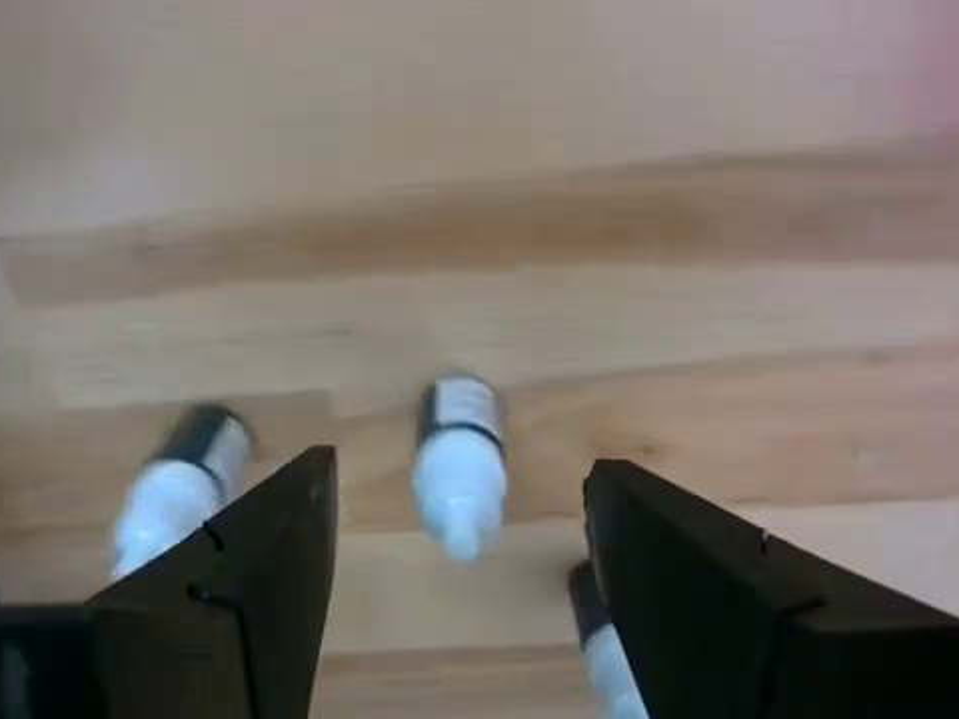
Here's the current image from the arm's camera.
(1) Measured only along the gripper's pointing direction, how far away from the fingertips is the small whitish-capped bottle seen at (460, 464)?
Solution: In the pointing direction, the distance still to close between the jaws and the small whitish-capped bottle seen at (460, 464) is 1.3 centimetres.
